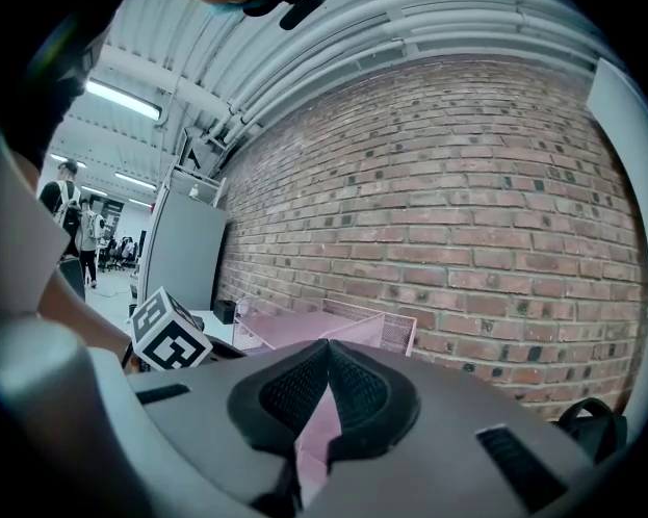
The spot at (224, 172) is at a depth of 2047 millimeters.
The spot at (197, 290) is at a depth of 1024 millimeters.
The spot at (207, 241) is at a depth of 1067 millimeters.
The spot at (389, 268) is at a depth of 446 millimeters.
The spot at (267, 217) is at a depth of 900 millimeters.
